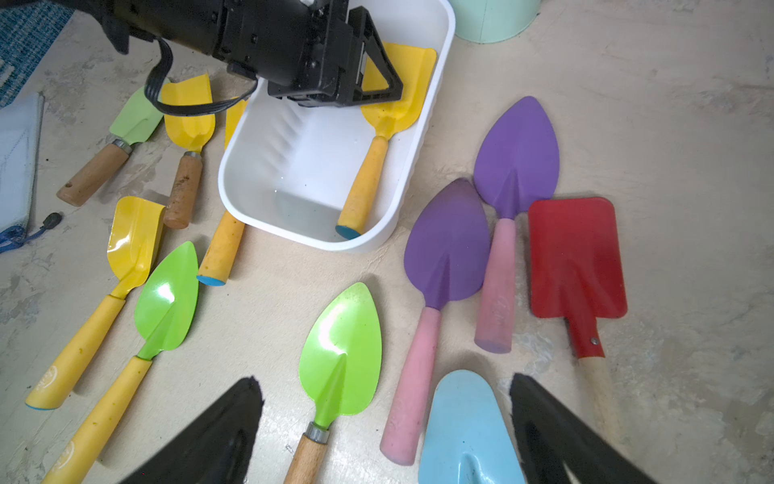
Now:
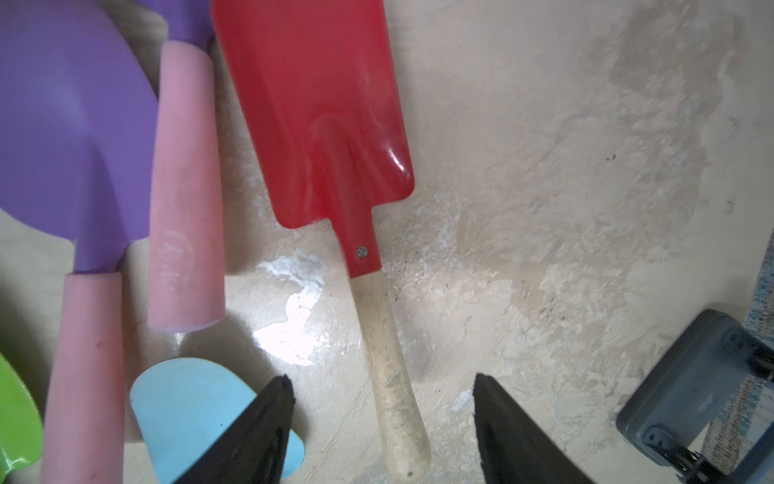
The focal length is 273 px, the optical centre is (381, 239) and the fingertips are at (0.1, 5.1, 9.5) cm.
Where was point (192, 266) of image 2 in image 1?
[508, 316]
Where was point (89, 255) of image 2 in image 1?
[436, 300]
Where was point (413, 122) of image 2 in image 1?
[625, 273]
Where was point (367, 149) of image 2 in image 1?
[594, 282]
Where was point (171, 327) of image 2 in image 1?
[494, 343]
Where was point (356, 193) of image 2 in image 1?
[586, 305]
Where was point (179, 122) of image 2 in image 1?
[504, 250]
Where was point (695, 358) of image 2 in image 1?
out of view
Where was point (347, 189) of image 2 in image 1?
[581, 301]
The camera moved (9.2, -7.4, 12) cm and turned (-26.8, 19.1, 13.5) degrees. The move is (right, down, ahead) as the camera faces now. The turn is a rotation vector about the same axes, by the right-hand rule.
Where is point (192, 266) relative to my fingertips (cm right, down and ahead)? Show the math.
In image 1: (508, 316)
Lens distortion: small
With the camera's turn undone = (508, 316) rotated by (26.8, -19.1, -13.5) degrees = (407, 166)
Disparity in x = 407 - 192 = 215 px
Pixels from centre = 407 - 381 = 26 px
Depth = (focal length · move right - pixels from centre · move ahead) / disparity = (273 · 9.2 - 26 · 12) / 215 = (2511.6 - 312) / 215 = 2199.6 / 215 = 10.2 cm
Right of the camera = (x - centre x) · depth / focal length = (192 - 381) · 10.2 / 273 = -7.1 cm
Down from the camera = (y - centre y) · depth / focal length = (266 - 239) · 10.2 / 273 = 1.0 cm
Offset = (right, down, depth) - fingertips = (-7.1, 1.0, 10.2) - (0.1, 5.1, 9.5) = (-7.2, -4.1, 0.7) cm
Between the fingers? no
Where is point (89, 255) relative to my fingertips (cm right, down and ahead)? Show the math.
In image 1: (436, 300)
Lens distortion: small
With the camera's turn undone = (436, 300) rotated by (26.8, -19.1, -13.5) degrees = (341, 166)
Disparity in x = 341 - 89 = 252 px
Pixels from centre = 341 - 381 = -40 px
Depth = (focal length · move right - pixels from centre · move ahead) / disparity = (273 · 9.2 - (-40) · 12) / 252 = (2511.6 - (-480)) / 252 = 2991.6 / 252 = 11.9 cm
Right of the camera = (x - centre x) · depth / focal length = (89 - 381) · 11.9 / 273 = -12.7 cm
Down from the camera = (y - centre y) · depth / focal length = (255 - 239) · 11.9 / 273 = 0.7 cm
Offset = (right, down, depth) - fingertips = (-12.7, 0.7, 11.9) - (0.1, 5.1, 9.5) = (-12.8, -4.4, 2.4) cm
Between the fingers? no
